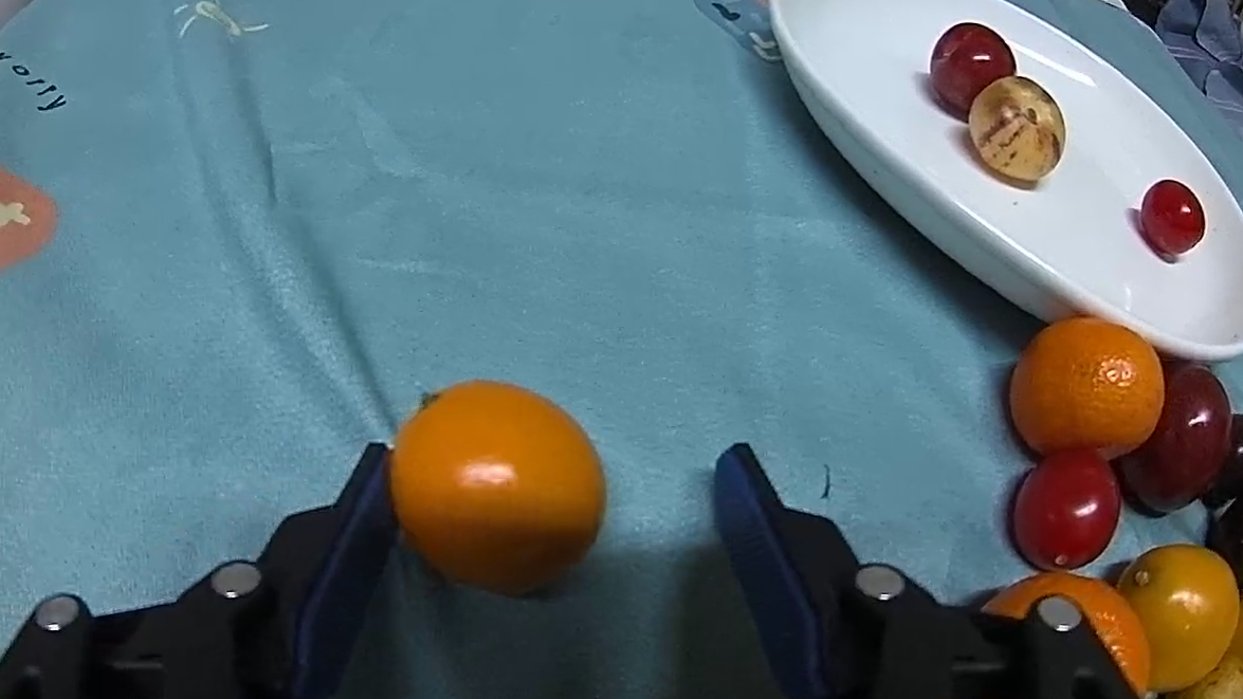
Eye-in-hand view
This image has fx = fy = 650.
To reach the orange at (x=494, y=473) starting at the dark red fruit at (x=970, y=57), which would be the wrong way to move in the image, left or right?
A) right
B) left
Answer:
A
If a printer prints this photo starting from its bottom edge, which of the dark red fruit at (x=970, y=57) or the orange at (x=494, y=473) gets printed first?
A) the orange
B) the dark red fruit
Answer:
A
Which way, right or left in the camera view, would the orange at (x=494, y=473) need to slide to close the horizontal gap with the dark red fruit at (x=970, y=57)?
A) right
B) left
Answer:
A
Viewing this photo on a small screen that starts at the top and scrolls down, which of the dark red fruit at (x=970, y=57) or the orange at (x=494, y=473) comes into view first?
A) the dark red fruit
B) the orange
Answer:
A
